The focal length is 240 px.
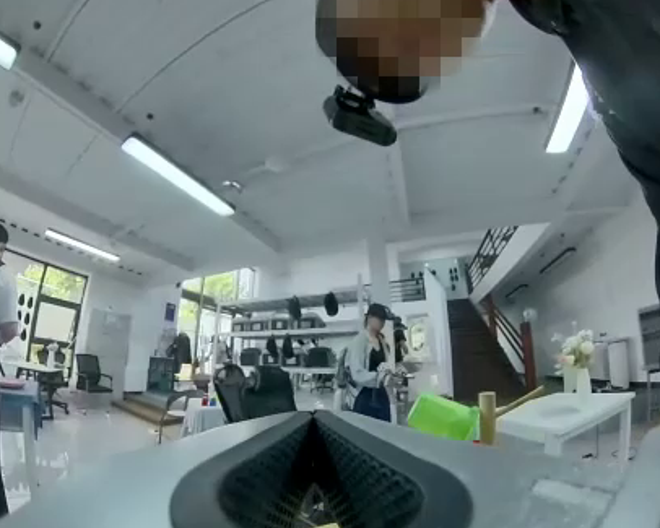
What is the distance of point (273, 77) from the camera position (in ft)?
4.879

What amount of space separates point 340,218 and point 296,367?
1953mm

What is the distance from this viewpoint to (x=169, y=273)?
4.597m

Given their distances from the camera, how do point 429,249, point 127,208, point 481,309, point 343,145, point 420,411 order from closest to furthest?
point 420,411 < point 343,145 < point 127,208 < point 481,309 < point 429,249

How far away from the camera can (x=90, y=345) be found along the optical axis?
3.227 m

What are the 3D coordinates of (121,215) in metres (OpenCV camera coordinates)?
(-2.832, -0.732, 2.716)

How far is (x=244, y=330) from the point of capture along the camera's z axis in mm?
3099

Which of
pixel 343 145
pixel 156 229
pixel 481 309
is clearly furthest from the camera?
pixel 481 309

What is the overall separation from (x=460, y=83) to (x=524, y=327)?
4.376 metres

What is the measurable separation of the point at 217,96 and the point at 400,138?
1.529 m

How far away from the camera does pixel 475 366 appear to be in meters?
4.869

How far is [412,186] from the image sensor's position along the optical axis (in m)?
2.614

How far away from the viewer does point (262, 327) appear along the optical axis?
9.842 ft

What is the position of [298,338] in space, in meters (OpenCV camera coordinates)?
(-0.400, 0.950, 3.005)

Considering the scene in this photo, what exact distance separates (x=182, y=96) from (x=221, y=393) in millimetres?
2270

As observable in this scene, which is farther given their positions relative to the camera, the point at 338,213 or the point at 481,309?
the point at 481,309

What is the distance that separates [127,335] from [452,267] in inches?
367.79

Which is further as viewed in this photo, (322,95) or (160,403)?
(160,403)

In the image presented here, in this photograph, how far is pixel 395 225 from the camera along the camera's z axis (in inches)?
125.72

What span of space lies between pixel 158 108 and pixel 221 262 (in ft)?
9.684

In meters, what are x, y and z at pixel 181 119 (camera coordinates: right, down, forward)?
(-1.190, -1.215, 1.684)

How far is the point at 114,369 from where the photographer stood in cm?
352.9

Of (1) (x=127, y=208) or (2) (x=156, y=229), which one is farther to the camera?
(2) (x=156, y=229)
